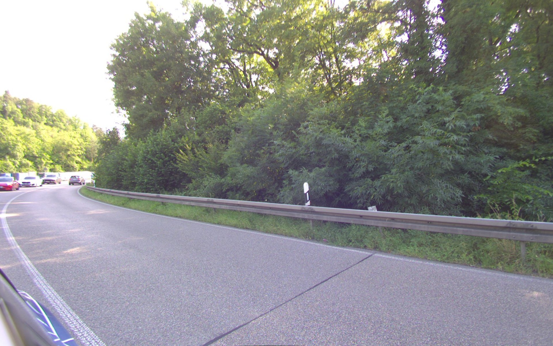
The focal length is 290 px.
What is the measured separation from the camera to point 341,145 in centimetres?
803

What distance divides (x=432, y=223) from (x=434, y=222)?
57 mm

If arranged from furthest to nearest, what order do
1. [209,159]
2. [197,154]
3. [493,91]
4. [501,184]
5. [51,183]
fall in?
1. [51,183]
2. [197,154]
3. [209,159]
4. [493,91]
5. [501,184]

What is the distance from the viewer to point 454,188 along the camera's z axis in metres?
6.50

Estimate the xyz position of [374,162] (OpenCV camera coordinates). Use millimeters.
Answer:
(2595, -229, 7306)

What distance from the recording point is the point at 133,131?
30.2m

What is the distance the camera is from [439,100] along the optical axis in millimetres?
9308

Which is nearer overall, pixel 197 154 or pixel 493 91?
pixel 493 91

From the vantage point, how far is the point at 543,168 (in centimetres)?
839

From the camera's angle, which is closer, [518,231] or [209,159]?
[518,231]

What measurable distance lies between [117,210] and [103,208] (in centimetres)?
157

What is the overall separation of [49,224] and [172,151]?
8.80m

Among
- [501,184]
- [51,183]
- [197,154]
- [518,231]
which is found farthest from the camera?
[51,183]

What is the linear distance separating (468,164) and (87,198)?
79.0 ft

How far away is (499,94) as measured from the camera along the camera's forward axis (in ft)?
24.5

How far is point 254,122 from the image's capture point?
38.1 feet

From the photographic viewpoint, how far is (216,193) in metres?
13.3

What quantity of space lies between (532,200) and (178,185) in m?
16.3

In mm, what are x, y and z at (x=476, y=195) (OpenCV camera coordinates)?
(5501, 597, 7725)

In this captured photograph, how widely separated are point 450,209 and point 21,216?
48.8 feet

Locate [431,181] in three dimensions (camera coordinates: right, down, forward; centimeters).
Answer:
(365, 21, 661)

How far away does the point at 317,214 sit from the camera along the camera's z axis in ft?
22.6
